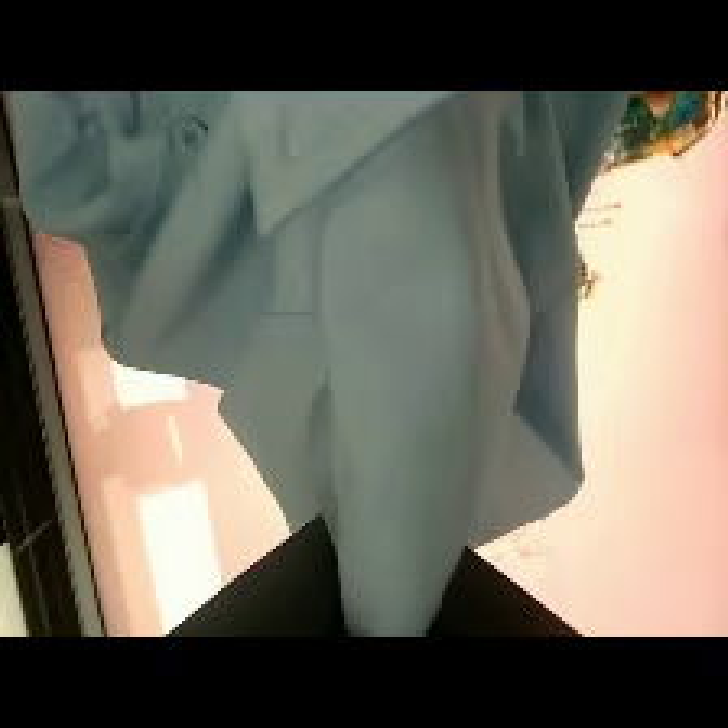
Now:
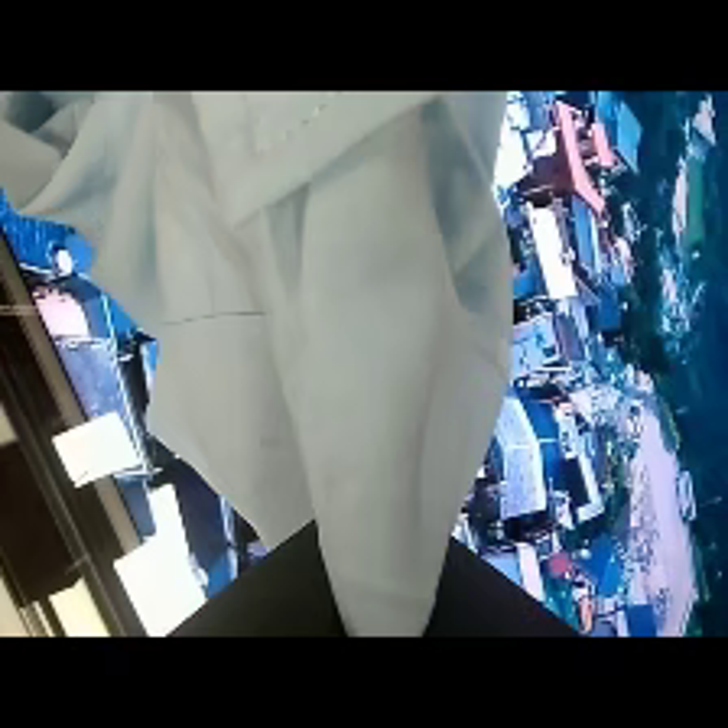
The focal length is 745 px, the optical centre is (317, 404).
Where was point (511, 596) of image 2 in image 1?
on the gripper
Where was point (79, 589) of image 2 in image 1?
out of view
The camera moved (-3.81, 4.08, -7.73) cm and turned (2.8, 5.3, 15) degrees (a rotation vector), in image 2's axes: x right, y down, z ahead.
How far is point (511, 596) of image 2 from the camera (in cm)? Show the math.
Same point in image 1: it moves with the camera, so can't triangulate
Depth by eye ≈ 11.6 cm
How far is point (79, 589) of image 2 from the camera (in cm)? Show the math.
Same point in image 1: out of view, so can't triangulate
Depth by eye ≈ 50.5 cm
